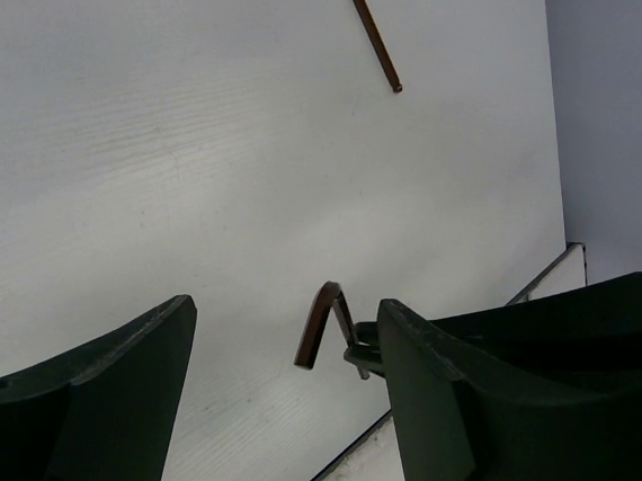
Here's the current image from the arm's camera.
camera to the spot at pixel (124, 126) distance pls The camera is 25.9 cm from the spot at pixel (124, 126).
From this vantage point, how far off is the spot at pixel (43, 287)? The camera is 23.6 cm from the spot at pixel (43, 287).
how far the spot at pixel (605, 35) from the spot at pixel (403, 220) My estimate is 42.2 cm.
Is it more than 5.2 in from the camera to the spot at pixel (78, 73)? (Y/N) Y
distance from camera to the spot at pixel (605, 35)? I'd estimate 60.0 cm.
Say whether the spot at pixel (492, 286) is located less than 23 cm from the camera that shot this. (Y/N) N
